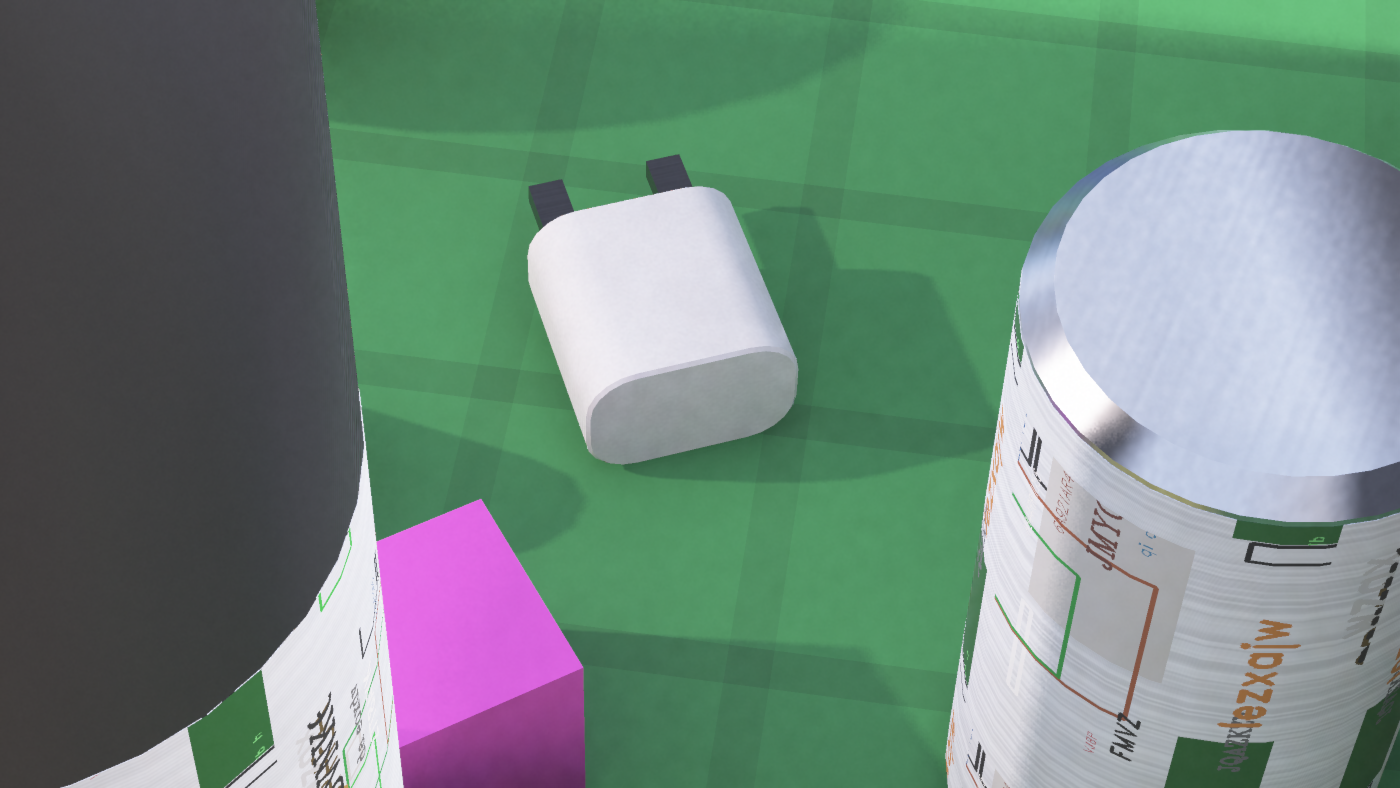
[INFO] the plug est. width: 4 centimetres
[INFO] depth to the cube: 45 centimetres
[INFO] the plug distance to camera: 51 centimetres
